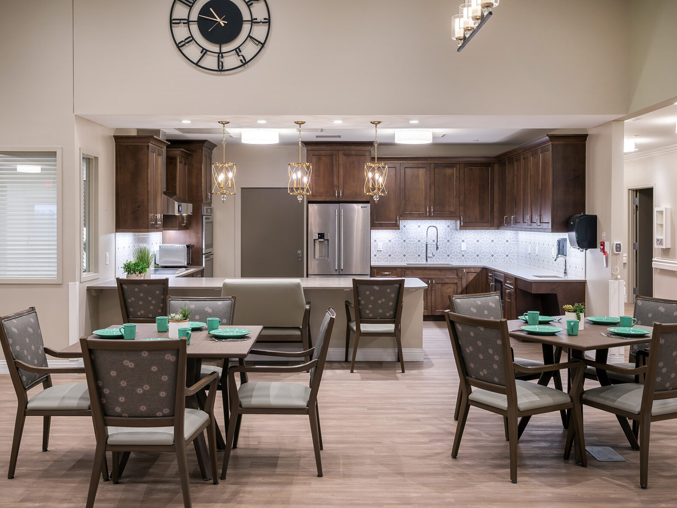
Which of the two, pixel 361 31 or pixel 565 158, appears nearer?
pixel 361 31

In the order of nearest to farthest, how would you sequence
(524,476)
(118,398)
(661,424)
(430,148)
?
(118,398) < (524,476) < (661,424) < (430,148)

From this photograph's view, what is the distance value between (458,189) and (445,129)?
6.72 feet

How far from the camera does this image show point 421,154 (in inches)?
338

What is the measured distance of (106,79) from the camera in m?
4.97

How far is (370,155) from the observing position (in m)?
8.10

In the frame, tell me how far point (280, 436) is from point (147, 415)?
1356 mm

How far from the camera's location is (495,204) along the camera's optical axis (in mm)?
8280

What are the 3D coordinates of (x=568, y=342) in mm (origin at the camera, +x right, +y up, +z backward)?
(1314, -507, -3094)

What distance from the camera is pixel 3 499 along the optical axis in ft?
8.88

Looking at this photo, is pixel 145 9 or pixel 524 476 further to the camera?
pixel 145 9

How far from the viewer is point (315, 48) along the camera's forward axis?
4991mm

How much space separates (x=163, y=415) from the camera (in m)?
2.41

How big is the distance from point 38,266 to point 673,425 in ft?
18.1

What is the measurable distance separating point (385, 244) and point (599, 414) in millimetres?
4950

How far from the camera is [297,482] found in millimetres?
2930

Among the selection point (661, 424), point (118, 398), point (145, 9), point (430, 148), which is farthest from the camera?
point (430, 148)

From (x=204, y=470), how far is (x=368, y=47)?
3.87 metres

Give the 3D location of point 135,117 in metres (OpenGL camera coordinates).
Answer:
(-1.93, 1.30, -5.11)

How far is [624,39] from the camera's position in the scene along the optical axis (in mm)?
5056

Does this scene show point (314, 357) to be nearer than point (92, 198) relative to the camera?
Yes

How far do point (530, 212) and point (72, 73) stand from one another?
17.5 feet

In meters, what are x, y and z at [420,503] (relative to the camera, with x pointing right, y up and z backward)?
(0.41, -1.25, -2.70)
